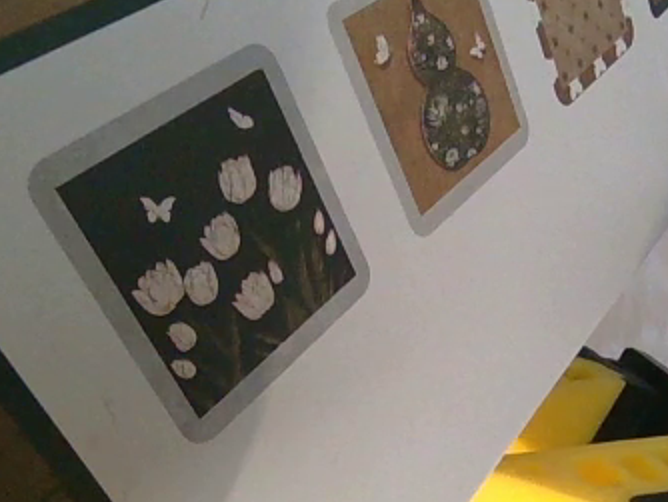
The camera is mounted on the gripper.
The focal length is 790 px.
pixel (x=263, y=31) observed depth:
10.7 cm
which farther pixel (x=21, y=189) or pixel (x=445, y=117):
Pixel (x=445, y=117)
pixel (x=7, y=419) range from camera:
8.3 cm
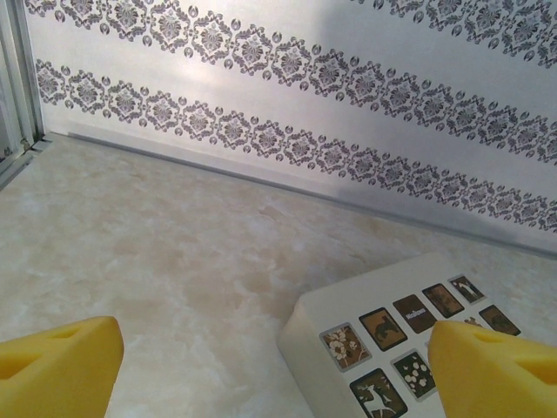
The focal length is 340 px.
pixel (x=336, y=309) observed depth:
34.3 cm
pixel (x=453, y=178) range from camera:
62.9 cm
